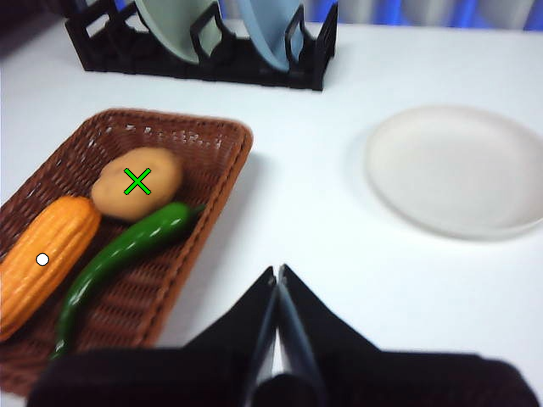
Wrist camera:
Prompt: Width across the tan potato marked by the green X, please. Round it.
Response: 0.06 meters.

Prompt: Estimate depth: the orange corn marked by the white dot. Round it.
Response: 0.31 meters.

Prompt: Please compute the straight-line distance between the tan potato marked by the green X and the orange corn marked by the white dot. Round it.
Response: 0.10 meters.

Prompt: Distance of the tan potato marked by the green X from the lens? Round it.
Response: 0.35 meters.

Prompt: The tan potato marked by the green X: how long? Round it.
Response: 0.09 meters.

